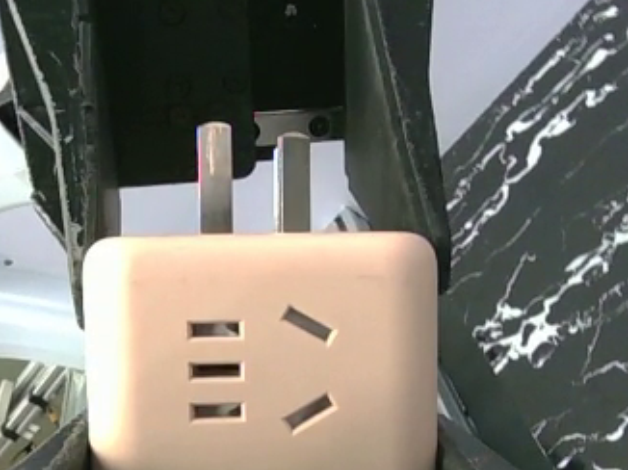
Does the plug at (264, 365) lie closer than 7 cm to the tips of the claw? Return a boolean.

true

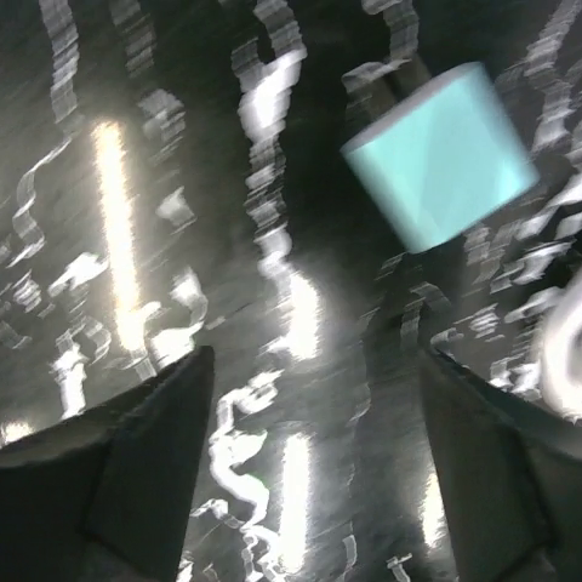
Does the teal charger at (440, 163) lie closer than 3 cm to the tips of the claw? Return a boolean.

false

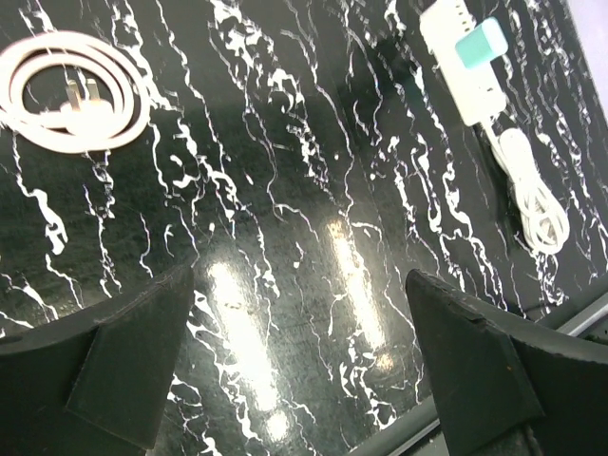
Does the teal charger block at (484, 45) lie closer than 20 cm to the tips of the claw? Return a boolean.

false

